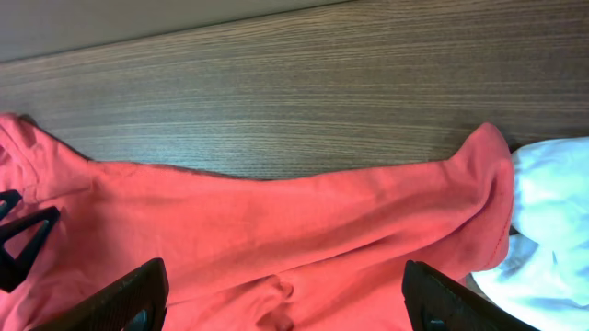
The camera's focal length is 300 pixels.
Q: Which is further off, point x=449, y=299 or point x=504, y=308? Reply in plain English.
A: I think point x=504, y=308.
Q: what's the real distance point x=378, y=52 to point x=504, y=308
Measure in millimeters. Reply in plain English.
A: 219 mm or so.
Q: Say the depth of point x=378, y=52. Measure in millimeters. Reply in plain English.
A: Its depth is about 256 mm.
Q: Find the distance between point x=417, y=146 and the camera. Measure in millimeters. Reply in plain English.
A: It's about 241 mm away.
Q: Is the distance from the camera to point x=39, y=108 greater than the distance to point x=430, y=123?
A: yes
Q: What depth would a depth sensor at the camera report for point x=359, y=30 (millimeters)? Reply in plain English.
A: About 263 mm.
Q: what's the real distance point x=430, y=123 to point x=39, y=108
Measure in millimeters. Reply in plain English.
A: The distance is about 447 mm.
